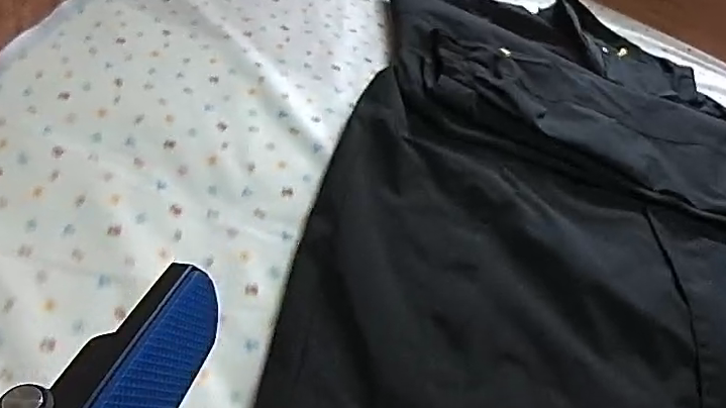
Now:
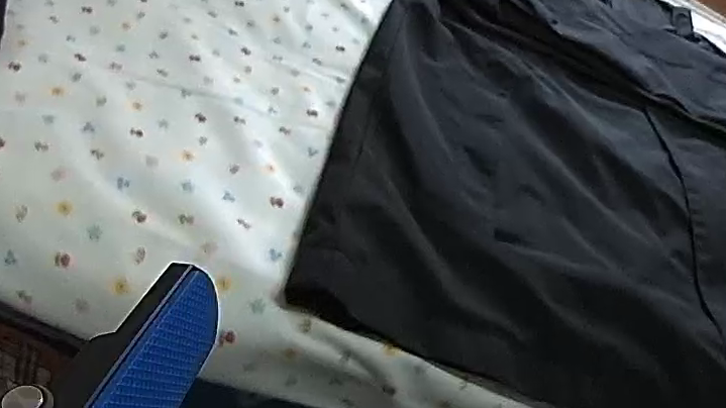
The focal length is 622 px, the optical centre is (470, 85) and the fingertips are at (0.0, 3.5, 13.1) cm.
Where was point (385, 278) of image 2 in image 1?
out of view
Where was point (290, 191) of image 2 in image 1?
[226, 401]
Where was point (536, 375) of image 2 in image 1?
out of view
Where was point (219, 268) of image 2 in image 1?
out of view
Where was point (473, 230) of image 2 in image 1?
out of view
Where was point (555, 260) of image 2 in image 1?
out of view
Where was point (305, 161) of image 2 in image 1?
[243, 358]
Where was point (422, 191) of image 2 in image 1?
[379, 391]
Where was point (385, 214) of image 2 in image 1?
out of view
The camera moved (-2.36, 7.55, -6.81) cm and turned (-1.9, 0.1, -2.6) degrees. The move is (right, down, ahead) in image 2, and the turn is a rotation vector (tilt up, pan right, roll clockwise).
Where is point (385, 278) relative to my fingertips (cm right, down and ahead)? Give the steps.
Match in image 1: out of view, so can't triangulate
Depth by eye ≈ 28.5 cm
Right of the camera ≈ -4.1 cm
Down from the camera ≈ 9.2 cm
From the fingertips = (right, down, depth) - fingertips = (-4.1, 9.2, 28.5) - (0.0, 3.5, 13.1) = (-4.1, 5.7, 15.4) cm
Would closing now pinch that exact spot? no
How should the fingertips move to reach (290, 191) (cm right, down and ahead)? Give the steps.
Match in image 1: (226, 401)
Lens distortion: too large to triangulate
Depth by eye ≈ 31.4 cm
Right of the camera ≈ -9.5 cm
Down from the camera ≈ 5.5 cm
From the fingertips = (right, down, depth) - fingertips = (-9.5, 5.5, 31.4) - (0.0, 3.5, 13.1) = (-9.5, 2.0, 18.3) cm
Would closing now pinch that exact spot? no
